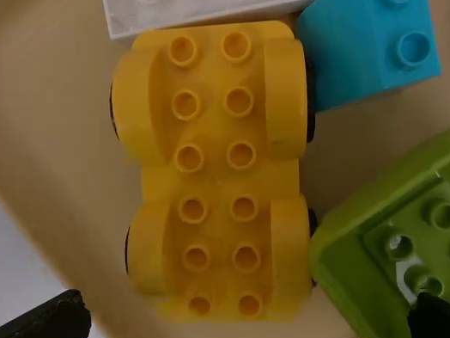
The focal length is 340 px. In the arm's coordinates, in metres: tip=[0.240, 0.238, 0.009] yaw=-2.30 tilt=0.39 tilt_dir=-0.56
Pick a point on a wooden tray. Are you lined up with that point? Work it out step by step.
Wooden tray: pixel (41, 152)
Where the gripper would land: (249, 298)
Gap right in the picture ≈ -0.085 m
Gap up in the picture ≈ 0.047 m
Picture right, in the arm's axes = (cos(yaw), sin(yaw)) = (cos(-2.30), sin(-2.30)) = (-0.666, -0.746)
Picture up, in the arm's axes = (-sin(yaw), cos(yaw)) = (0.746, -0.666)
Move = gap right × picture right + gap up × picture up = -0.085 × (-0.666, -0.746) + 0.047 × (0.746, -0.666) = (0.092, 0.032) m
Target = tip + move = (0.240, 0.238) + (0.092, 0.032) = (0.332, 0.270) m
Distance to move = √(0.092² + 0.032²) = 0.097 m
Lined up (within 0.02 m)? 0.097 ≥ 0.02, so no
